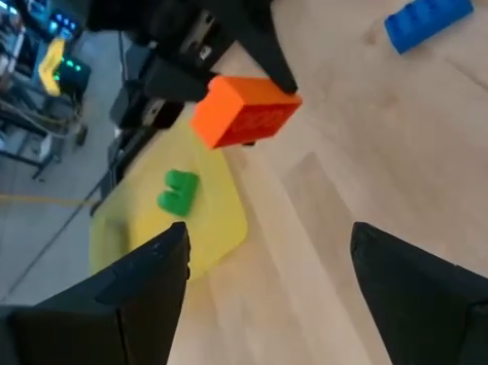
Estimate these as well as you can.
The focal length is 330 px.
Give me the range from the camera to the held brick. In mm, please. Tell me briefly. It's 165 millimeters away.
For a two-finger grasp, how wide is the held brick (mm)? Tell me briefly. The held brick: about 35 millimeters.
